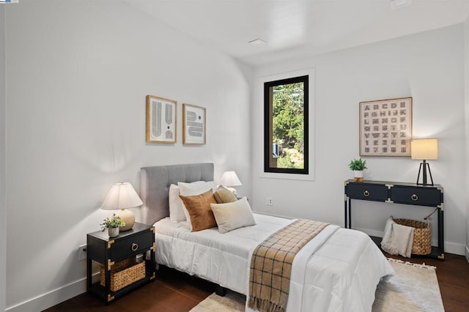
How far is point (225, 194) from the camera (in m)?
2.834
